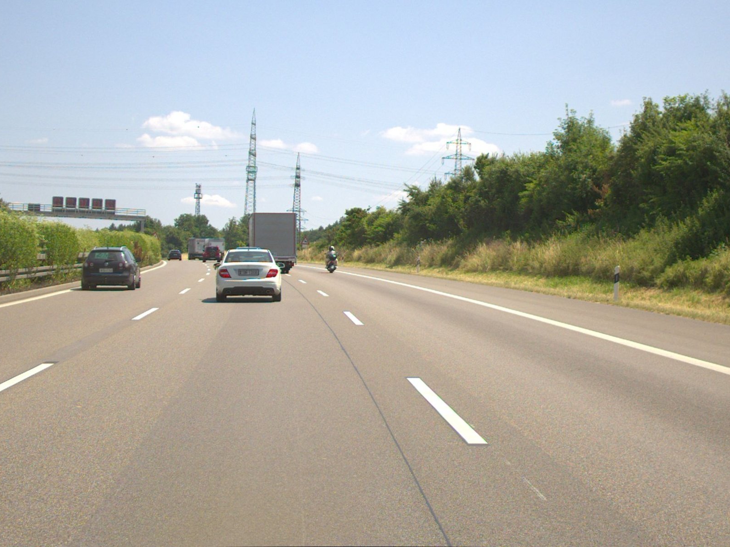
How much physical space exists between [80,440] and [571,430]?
4044mm

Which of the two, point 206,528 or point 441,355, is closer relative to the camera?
point 206,528

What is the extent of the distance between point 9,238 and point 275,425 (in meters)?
31.7

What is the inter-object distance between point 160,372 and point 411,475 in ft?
27.4

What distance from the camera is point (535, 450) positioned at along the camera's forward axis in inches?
463

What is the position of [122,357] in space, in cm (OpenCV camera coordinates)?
(-324, 111, 2086)

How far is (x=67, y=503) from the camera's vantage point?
9.16m

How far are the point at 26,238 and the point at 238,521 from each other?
36.5 meters

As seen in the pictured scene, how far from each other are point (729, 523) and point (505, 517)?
1.24m

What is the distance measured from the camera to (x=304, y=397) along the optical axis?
51.1 ft

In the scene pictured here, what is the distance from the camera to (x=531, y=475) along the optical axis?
10.4 m

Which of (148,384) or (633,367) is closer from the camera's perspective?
(148,384)

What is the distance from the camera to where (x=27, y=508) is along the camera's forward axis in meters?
8.91

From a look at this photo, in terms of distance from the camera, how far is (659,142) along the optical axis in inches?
2557

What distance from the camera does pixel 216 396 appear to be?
15610 millimetres

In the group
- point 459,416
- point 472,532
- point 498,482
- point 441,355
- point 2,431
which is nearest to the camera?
point 472,532

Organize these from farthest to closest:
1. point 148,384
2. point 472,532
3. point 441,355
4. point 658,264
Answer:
point 658,264 > point 441,355 > point 148,384 > point 472,532

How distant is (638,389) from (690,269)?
32.3 metres

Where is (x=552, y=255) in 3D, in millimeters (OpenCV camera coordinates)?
(8767, -847, 73197)

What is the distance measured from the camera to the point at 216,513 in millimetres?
8917

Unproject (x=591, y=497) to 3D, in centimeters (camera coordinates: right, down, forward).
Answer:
(139, 136, 959)

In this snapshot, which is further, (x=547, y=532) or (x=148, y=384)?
(x=148, y=384)

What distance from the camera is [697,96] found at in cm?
6692
